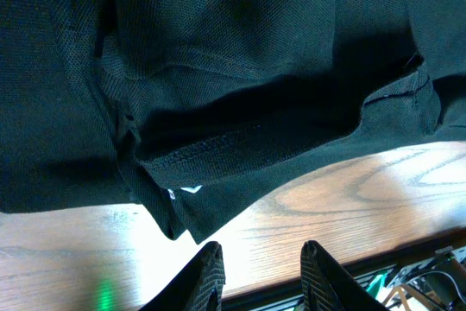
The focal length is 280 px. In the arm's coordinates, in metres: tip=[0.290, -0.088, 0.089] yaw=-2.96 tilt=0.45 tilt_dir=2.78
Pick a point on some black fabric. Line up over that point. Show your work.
Black fabric: pixel (155, 96)
Spot straight below the gripper: (215, 152)
Error right in the picture ≈ -0.021 m
Error up in the picture ≈ 0.022 m
Picture right, in the arm's axes = (cos(yaw), sin(yaw)) = (cos(-2.96), sin(-2.96)) = (-0.984, -0.181)
Picture up, in the arm's axes = (-sin(yaw), cos(yaw)) = (0.181, -0.984)
Move = error right * picture right + error up * picture up = -0.021 * (-0.984, -0.181) + 0.022 * (0.181, -0.984) = (0.025, -0.018) m
Target = tip + move = (0.290, -0.088) + (0.025, -0.018) = (0.315, -0.106) m
Distance to move = sqrt(0.025^2 + (-0.018)^2) = 0.031 m
Lined up already (within 0.02 m)? 0.031 >= 0.02, so no
